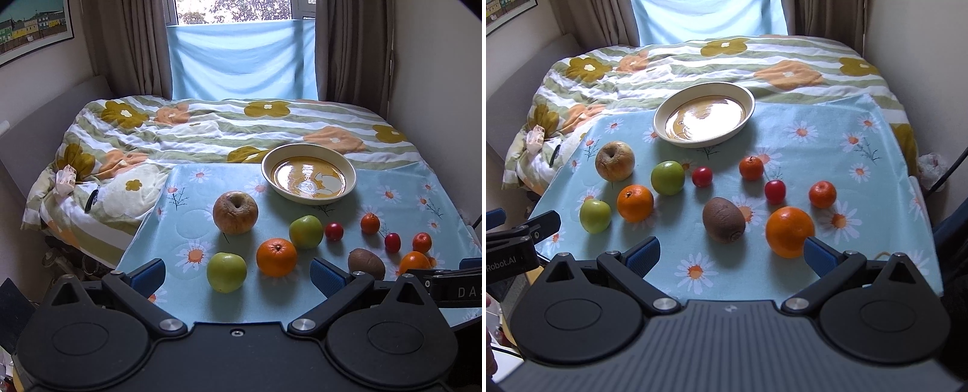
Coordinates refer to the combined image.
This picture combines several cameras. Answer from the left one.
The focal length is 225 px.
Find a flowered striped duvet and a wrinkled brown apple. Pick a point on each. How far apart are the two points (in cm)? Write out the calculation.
Flowered striped duvet: pixel (211, 132), depth: about 107.5 cm
Wrinkled brown apple: pixel (235, 212), depth: about 33.9 cm
Offset in the image plane: about 40.6 cm
Depth offset = 107.5 - 33.9 = 73.6 cm
Straight-line distance = sqrt(offset in the image plane^2 + depth offset^2) = sqrt(40.6^2 + 73.6^2) = 84.1 cm
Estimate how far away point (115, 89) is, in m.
1.436
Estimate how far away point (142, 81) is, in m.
1.420
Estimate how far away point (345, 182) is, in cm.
43.8
